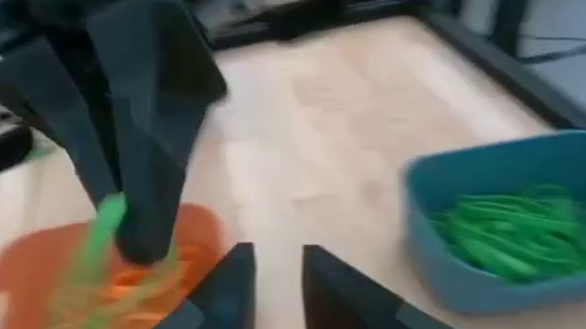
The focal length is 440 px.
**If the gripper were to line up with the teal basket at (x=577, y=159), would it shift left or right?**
Right

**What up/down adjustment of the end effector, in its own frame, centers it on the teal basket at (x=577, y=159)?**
3.3 centimetres down

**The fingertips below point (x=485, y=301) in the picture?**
No

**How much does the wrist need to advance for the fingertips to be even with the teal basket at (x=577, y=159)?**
20.1 centimetres

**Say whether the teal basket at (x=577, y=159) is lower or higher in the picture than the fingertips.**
Higher

